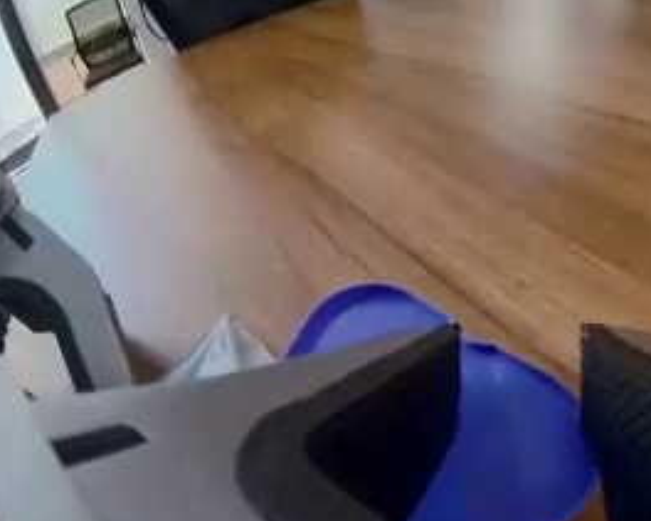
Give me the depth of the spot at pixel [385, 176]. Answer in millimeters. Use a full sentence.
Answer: The range from the camera to the spot at pixel [385, 176] is 242 mm.
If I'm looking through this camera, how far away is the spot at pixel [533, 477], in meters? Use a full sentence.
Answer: Looking through the camera, the spot at pixel [533, 477] is about 0.111 m away.
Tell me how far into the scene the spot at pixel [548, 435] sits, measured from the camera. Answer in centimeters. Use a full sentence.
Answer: In camera coordinates, the spot at pixel [548, 435] has a depth of 11.6 cm.
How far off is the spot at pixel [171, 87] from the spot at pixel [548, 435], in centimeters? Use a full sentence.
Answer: In the real scene, the spot at pixel [548, 435] and the spot at pixel [171, 87] are separated by 63.4 cm, point to point.
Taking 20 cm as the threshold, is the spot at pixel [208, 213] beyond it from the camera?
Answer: Yes
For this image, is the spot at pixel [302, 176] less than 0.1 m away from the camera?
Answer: No
